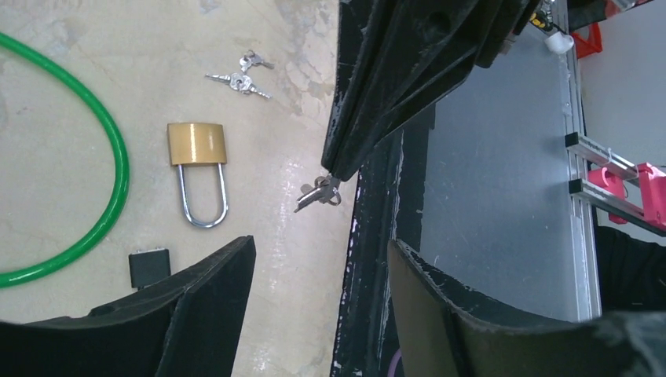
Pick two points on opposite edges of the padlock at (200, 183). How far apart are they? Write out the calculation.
Actual size ≈ 11.2 cm
Edges: (194, 123), (206, 227)
Size in pixels = sqrt((206 - 194)^2 + (227 - 123)^2) = 105 px
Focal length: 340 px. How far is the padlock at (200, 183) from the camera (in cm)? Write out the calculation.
Depth = focal length * actual size / size in pixels = 340 * 11.2 / 105 = 36.3 cm
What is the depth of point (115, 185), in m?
0.321
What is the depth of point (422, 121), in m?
0.545
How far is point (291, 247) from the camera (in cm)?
40.0
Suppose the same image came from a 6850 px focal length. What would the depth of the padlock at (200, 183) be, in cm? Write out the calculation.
Depth = focal length * actual size / size in pixels = 6850 * 11.2 / 105 = 730.7 cm
